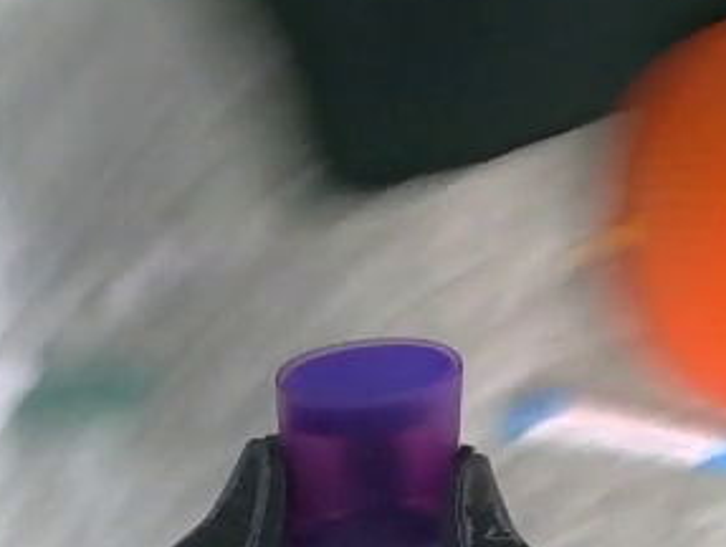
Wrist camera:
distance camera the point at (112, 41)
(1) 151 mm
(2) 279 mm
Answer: (2)
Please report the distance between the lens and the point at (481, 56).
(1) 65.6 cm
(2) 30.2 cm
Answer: (2)
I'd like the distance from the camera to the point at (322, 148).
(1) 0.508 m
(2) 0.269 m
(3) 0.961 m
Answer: (2)
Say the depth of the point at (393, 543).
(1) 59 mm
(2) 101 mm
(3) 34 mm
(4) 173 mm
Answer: (2)
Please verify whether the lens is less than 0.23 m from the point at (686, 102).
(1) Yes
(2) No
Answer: (2)
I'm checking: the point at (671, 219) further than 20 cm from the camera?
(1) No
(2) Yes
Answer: (2)
